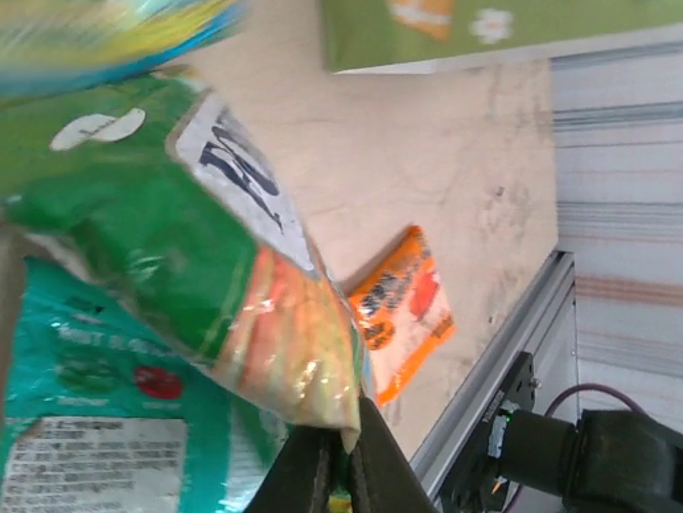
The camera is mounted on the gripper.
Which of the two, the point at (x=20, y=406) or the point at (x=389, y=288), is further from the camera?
The point at (x=389, y=288).
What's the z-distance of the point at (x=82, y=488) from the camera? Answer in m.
0.14 m.
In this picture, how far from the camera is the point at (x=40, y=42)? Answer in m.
0.12 m.
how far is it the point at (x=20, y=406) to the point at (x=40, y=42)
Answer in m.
0.09 m.
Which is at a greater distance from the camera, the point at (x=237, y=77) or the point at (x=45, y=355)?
The point at (x=237, y=77).
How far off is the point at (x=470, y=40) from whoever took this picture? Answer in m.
0.21 m.
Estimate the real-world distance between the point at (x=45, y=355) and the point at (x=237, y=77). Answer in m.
0.13 m.
